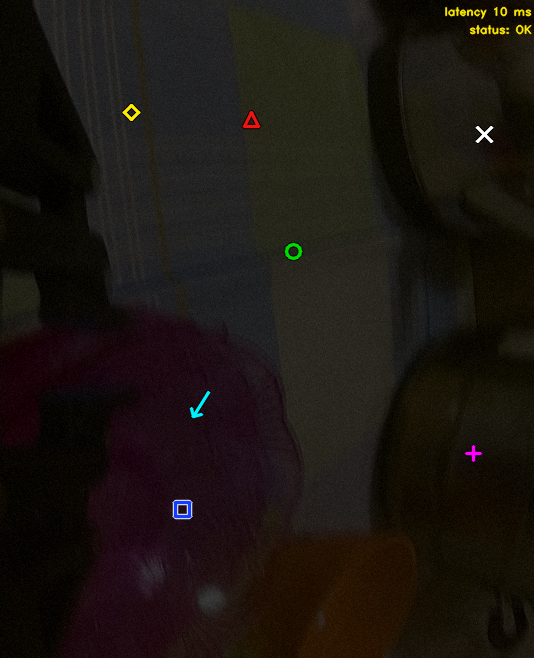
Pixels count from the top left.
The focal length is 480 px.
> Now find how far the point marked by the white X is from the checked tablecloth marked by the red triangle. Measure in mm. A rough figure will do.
192 millimeters.
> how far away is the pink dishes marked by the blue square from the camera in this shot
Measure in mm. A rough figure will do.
218 millimeters.
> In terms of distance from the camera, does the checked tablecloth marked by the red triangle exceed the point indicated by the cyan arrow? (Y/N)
Y.
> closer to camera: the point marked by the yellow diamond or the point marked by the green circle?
The point marked by the yellow diamond.
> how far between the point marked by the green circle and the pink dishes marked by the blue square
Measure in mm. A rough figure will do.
189 millimeters.
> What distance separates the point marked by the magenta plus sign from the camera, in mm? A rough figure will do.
348 millimeters.
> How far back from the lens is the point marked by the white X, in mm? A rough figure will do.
335 millimeters.
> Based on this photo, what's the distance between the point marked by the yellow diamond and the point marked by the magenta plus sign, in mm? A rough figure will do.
344 millimeters.
